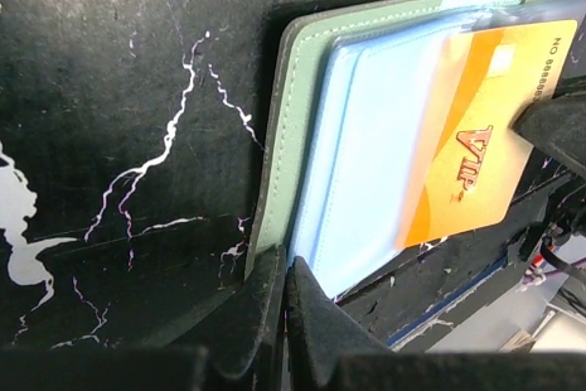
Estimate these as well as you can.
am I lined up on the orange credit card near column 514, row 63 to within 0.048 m No.
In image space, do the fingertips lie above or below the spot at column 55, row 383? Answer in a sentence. The fingertips appear above the spot at column 55, row 383 in the shot.
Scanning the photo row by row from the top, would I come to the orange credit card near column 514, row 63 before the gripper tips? Yes.
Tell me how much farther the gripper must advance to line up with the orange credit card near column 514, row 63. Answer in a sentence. Along the gripper's pointing direction, the orange credit card near column 514, row 63 lies ahead of the fingertips by 0.056 m.
